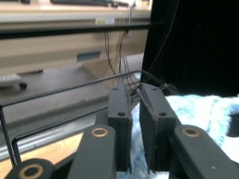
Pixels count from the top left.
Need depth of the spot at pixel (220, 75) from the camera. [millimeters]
Roughly 1435 mm from the viewpoint.
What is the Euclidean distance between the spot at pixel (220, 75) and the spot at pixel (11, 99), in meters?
~1.600 m
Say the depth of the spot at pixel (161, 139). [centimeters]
That's 6.7 cm.
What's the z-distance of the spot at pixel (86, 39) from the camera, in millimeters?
About 1537 mm from the camera.
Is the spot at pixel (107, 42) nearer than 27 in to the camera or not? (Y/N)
N
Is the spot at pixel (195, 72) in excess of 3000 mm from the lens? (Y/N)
N
